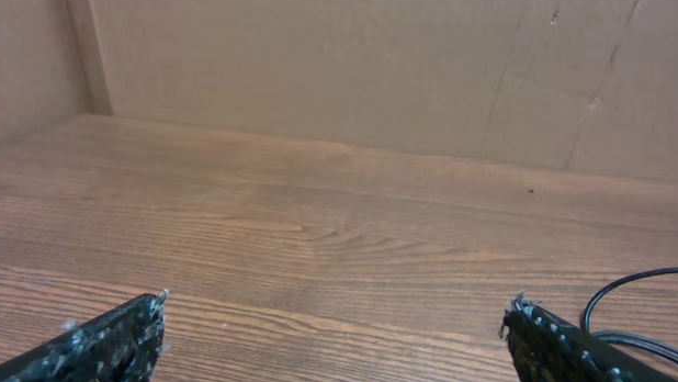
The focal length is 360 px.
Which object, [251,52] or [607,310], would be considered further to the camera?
[251,52]

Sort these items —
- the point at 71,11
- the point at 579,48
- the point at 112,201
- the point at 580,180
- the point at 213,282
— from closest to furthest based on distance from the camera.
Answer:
the point at 213,282
the point at 112,201
the point at 579,48
the point at 580,180
the point at 71,11

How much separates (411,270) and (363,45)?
1.204 ft

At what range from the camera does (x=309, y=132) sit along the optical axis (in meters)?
0.637

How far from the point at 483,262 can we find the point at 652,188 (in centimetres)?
40.1

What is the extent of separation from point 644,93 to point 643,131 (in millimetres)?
61

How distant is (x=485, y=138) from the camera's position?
599 mm

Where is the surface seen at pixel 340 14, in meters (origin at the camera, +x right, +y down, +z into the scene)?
(0.003, -0.269, 0.541)

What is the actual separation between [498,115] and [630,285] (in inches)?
12.28

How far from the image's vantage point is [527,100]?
0.561 metres

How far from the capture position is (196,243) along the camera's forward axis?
1.229 feet

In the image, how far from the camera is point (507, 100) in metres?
0.565

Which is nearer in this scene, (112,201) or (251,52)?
(112,201)

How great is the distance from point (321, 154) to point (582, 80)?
1.369 ft

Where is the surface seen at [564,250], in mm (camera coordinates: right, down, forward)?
(260, 69, 406)

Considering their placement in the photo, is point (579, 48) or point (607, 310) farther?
point (579, 48)

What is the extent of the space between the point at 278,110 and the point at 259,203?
0.783 ft

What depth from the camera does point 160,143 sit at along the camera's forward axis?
0.585 meters

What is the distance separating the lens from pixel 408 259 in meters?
0.375

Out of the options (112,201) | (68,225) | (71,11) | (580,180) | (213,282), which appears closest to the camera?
(213,282)

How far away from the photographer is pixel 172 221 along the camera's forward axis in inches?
15.91

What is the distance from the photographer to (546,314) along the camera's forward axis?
0.080 m

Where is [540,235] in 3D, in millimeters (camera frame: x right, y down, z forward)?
(245, 54, 429)
